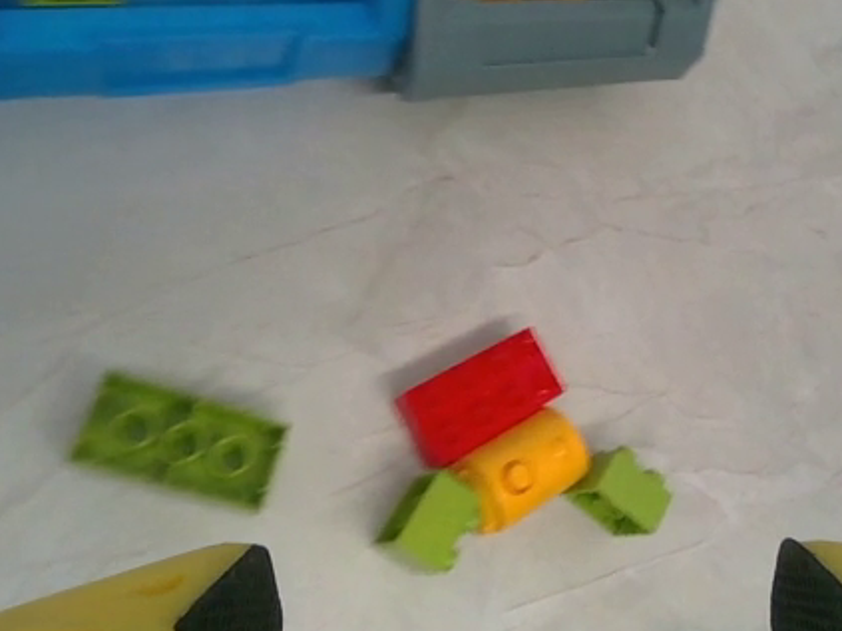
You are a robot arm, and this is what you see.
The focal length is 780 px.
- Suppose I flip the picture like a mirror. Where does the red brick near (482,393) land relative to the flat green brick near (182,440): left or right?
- Left
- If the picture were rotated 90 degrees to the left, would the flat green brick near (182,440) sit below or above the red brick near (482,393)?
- Below
